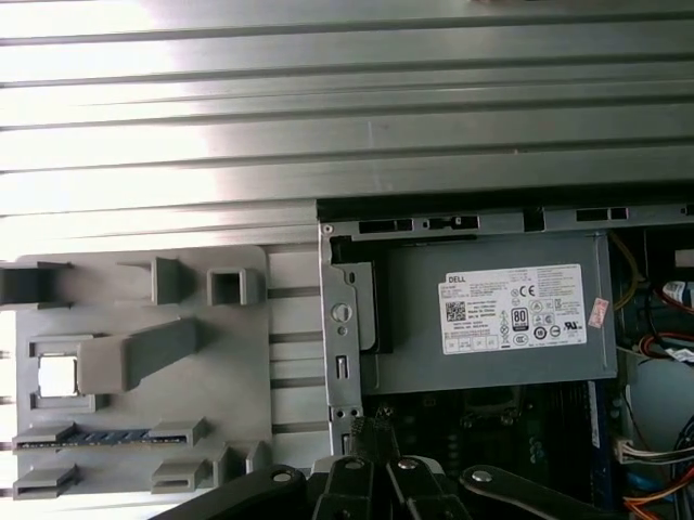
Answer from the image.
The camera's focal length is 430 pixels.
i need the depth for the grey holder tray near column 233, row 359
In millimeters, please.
373

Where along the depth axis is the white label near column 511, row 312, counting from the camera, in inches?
8.9

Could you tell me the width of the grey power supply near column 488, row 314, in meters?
0.079

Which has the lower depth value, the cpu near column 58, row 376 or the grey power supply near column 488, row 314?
grey power supply

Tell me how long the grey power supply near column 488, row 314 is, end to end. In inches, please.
4.6

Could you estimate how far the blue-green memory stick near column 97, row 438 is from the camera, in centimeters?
35.3

